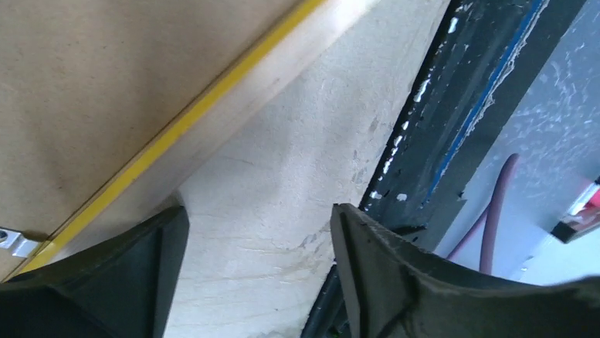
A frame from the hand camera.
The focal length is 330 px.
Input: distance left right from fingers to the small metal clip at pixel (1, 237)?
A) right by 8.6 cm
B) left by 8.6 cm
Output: B)
